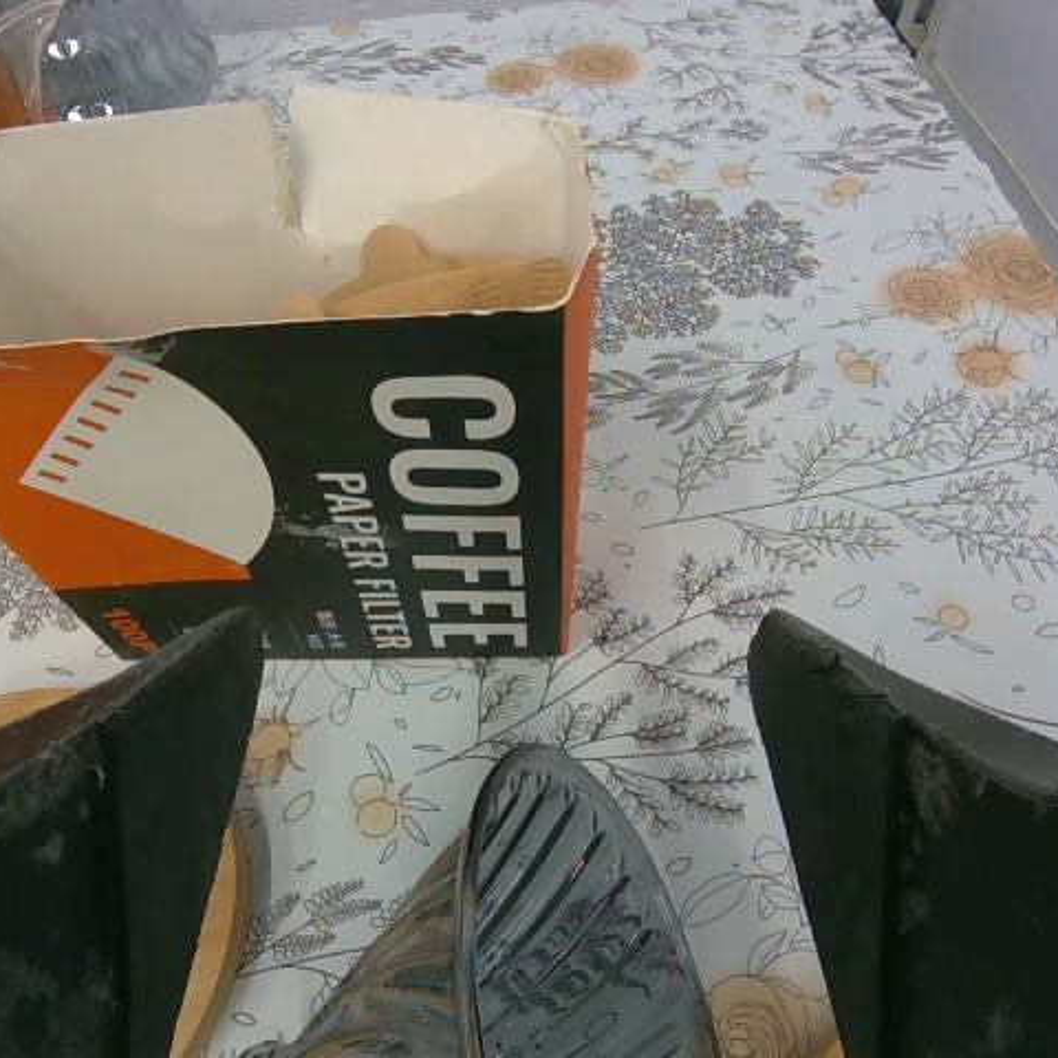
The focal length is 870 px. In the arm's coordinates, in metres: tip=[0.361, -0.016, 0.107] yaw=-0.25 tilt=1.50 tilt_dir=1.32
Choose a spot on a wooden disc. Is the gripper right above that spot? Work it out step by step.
Wooden disc: at (221, 931)
Spot straight below the gripper: (514, 808)
Gap right in the picture: about -0.069 m
Gap up in the picture: about -0.031 m
Picture right, in the arm's axes = (cos(yaw), sin(yaw)) = (cos(-0.25), sin(-0.25)) = (0.969, -0.247)
Picture up, in the arm's axes = (-sin(yaw), cos(yaw)) = (0.247, 0.969)
Move = gap right * picture right + gap up * picture up = -0.069 * (0.969, -0.247) + (-0.031) * (0.247, 0.969) = (-0.075, -0.013) m
Target = tip + move = (0.361, -0.016) + (-0.075, -0.013) = (0.286, -0.029) m
Length of the move = sqrt((-0.075)^2 + (-0.013)^2) = 0.076 m
Lined up (within 0.02 m)? 0.076 >= 0.02, so no
